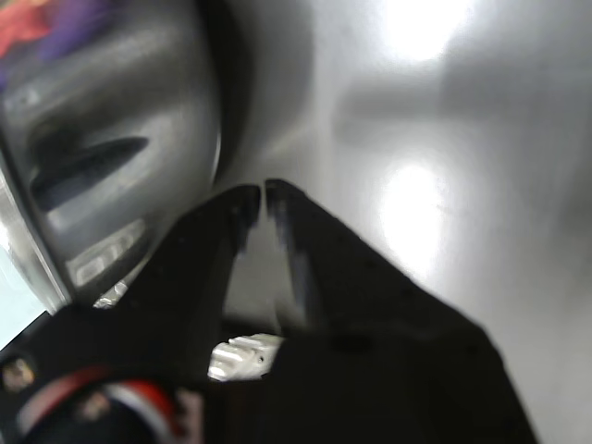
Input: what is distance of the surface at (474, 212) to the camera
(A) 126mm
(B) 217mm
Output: A
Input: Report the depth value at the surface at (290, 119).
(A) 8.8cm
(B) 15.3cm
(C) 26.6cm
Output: B
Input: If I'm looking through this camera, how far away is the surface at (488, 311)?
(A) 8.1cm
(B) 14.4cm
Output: B
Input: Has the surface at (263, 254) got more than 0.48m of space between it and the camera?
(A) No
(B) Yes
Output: A
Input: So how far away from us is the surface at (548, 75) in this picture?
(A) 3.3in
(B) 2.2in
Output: A
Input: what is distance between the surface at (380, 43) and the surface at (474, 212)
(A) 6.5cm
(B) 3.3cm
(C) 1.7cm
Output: A
